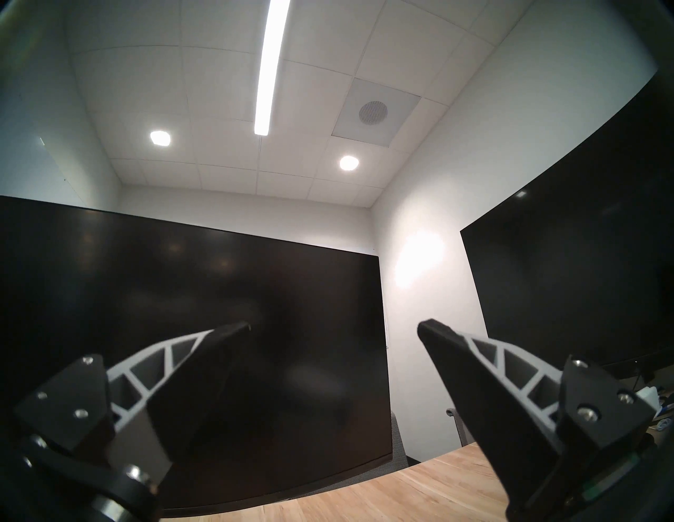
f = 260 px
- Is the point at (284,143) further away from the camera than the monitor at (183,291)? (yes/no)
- Yes.
